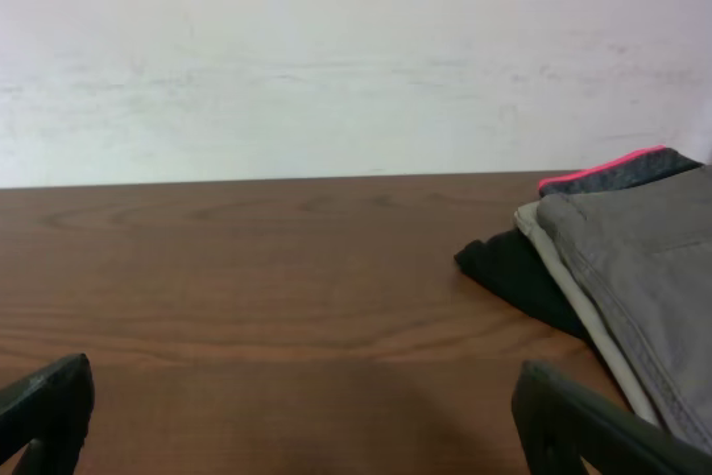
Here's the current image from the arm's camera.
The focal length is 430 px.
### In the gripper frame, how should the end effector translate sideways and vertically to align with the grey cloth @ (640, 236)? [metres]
It's 0.311 metres right and 0.093 metres down in the gripper's frame.

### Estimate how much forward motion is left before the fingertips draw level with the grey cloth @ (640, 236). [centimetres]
28.8 centimetres.

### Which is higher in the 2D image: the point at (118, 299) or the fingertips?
The point at (118, 299) is higher in the 2D image.

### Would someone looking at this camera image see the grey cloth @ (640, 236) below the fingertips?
No.

